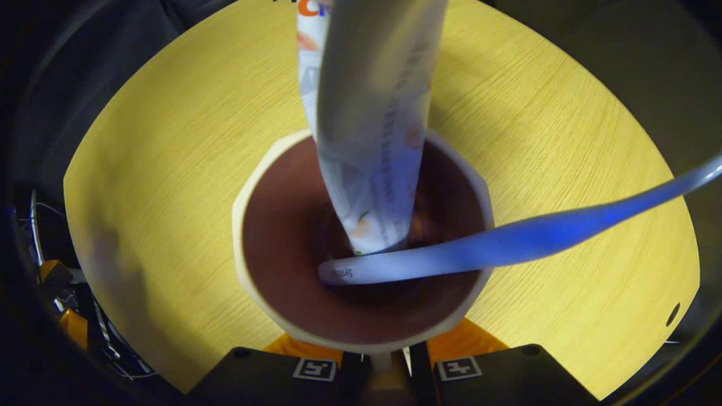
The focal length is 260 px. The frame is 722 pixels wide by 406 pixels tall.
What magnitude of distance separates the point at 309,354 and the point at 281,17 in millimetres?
387

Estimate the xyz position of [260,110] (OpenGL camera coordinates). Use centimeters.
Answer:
(-9.5, 9.4, -20.5)

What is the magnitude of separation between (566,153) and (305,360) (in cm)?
24.6

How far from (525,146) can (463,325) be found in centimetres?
16.2

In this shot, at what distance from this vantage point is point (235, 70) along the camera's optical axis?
0.725 feet

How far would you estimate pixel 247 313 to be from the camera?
0.566 ft

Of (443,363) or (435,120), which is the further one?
(435,120)

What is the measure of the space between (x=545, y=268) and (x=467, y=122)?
148 millimetres

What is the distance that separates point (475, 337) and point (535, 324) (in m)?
0.117

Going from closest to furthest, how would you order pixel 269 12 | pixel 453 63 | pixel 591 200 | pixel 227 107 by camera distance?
pixel 591 200
pixel 453 63
pixel 227 107
pixel 269 12

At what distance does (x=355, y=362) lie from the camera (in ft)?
0.257

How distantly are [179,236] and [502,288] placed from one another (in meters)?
0.281

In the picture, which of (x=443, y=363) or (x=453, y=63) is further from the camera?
(x=453, y=63)

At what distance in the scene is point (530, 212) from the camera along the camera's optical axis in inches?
6.27

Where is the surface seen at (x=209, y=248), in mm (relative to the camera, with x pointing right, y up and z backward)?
(-132, -47, -187)

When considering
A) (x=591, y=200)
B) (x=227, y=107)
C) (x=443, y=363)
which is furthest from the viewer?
(x=227, y=107)

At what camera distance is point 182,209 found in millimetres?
199

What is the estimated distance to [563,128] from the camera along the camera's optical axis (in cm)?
16.6

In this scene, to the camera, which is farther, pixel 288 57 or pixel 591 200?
pixel 288 57

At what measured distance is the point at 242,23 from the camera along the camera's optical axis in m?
0.239

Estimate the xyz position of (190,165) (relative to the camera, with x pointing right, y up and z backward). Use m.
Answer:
(-0.173, 0.038, -0.208)

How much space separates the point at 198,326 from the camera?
6.89 inches

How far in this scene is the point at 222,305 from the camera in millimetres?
176
